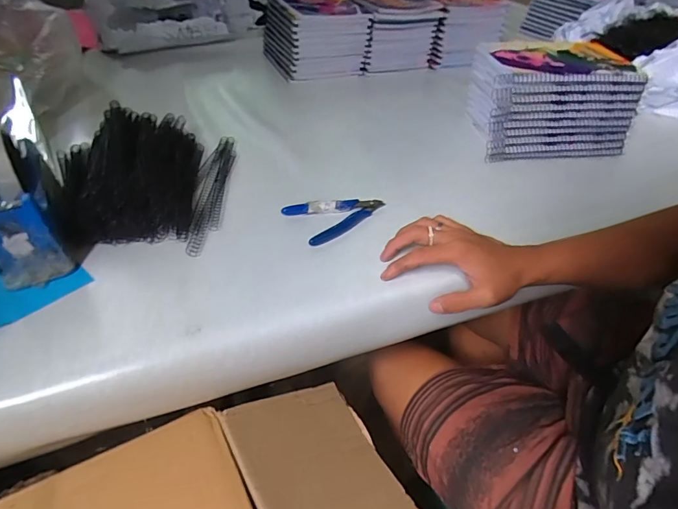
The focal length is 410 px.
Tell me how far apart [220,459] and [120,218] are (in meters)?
0.264

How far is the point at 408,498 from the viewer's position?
461 mm

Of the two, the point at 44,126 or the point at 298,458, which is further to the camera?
the point at 44,126

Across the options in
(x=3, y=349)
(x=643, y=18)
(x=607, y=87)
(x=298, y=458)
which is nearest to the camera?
(x=3, y=349)

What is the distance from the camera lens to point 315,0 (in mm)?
846

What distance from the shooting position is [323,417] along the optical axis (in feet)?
1.665

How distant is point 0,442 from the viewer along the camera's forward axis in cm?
32.5

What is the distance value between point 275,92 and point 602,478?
73.5 cm

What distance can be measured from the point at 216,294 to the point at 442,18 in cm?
75.8

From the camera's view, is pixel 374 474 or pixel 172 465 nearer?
pixel 172 465

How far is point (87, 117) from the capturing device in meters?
0.667

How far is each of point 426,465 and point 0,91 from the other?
79.4 centimetres

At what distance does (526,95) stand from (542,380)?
381mm

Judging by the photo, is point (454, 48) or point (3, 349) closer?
point (3, 349)

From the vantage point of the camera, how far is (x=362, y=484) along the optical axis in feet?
1.484

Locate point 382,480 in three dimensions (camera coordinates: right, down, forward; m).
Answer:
(0.048, 0.255, 0.469)

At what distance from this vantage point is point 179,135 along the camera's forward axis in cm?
57.5

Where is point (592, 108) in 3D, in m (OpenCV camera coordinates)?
(0.354, -0.204, 0.583)

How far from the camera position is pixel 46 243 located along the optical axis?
378mm

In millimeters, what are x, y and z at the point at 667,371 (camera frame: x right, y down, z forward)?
(182, 64, 233)

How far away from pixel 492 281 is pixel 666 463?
0.189 metres

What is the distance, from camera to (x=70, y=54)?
0.672 meters

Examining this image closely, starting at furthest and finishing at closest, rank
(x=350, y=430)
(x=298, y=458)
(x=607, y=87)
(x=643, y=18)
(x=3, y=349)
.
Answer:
(x=643, y=18)
(x=607, y=87)
(x=350, y=430)
(x=298, y=458)
(x=3, y=349)
